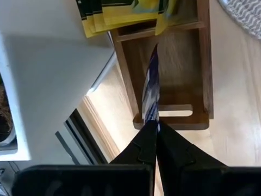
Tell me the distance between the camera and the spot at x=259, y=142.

0.194 metres

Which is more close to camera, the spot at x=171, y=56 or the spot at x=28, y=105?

The spot at x=28, y=105

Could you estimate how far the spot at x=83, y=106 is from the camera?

0.270 metres

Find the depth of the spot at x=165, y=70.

0.185 metres

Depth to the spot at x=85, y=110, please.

0.272 metres

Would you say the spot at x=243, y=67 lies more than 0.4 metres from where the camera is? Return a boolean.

False

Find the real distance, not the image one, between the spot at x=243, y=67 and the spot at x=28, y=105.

0.181 metres

